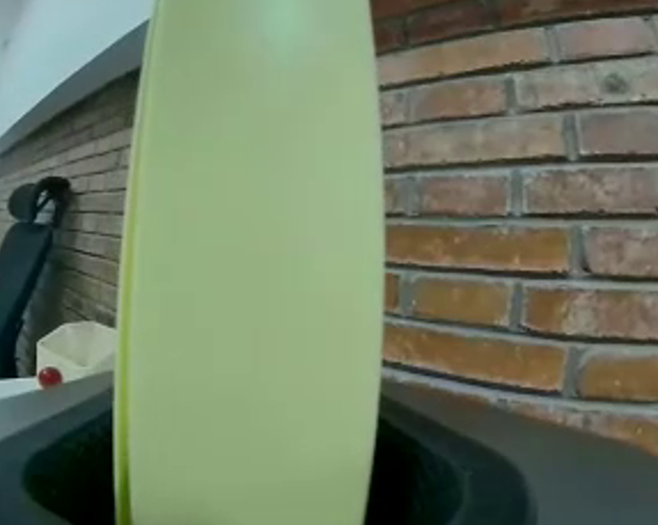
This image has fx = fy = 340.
**Question:** Range to the surface at (455, 37)? Roughly is fine.
**Answer:** Looks like 0.39 meters.

**Question:** The surface at (58, 17) — depth? Roughly is fine.
**Answer:** It's about 0.86 meters away.

**Question:** The surface at (111, 294) vs the surface at (53, 365): is the first one nearer the camera? (Y/N)
**Answer:** N

